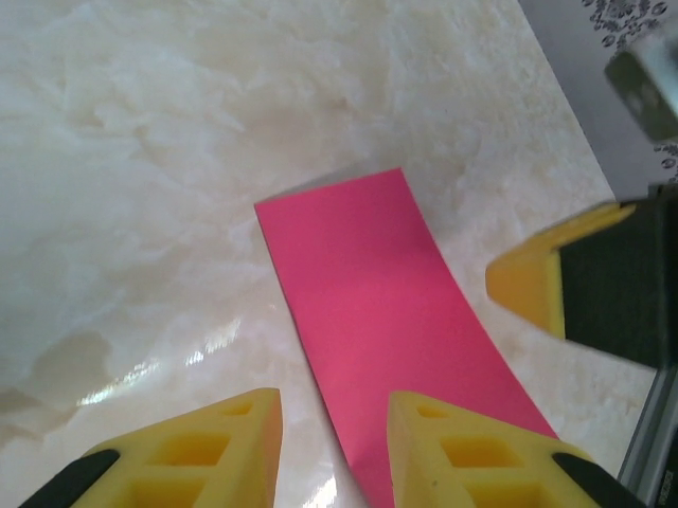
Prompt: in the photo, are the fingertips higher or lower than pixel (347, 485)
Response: In the photo, the fingertips appear higher than pixel (347, 485).

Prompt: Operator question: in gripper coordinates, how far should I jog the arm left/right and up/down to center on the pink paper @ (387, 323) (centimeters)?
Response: It's 3.0 cm right and 7.0 cm down.

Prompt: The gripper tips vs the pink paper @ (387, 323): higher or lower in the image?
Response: The gripper tips are lower in the image.

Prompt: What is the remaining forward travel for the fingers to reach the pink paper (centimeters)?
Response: 13.5 cm forward.

